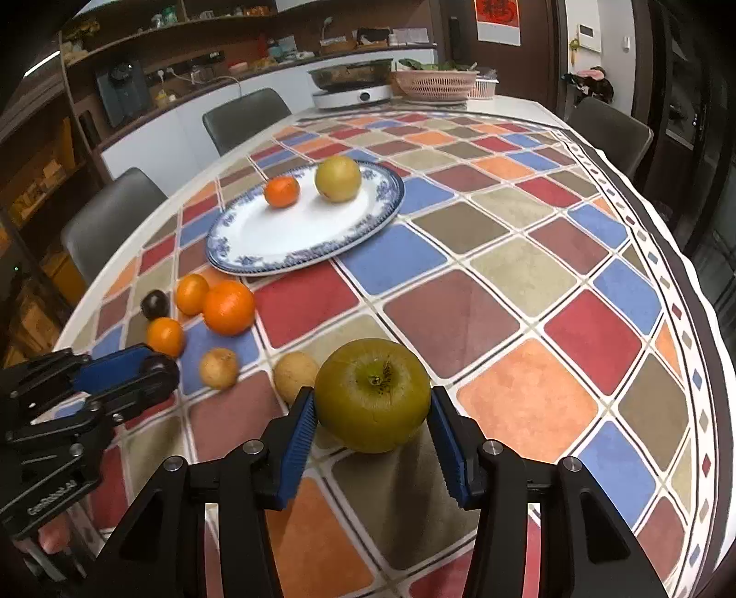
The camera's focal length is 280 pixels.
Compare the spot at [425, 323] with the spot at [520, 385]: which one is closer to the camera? the spot at [520, 385]
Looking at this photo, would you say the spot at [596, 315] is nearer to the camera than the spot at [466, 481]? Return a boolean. false
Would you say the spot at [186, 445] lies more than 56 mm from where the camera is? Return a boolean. true
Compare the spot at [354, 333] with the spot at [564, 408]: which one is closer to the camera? the spot at [564, 408]
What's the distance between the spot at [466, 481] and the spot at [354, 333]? approximately 121 mm
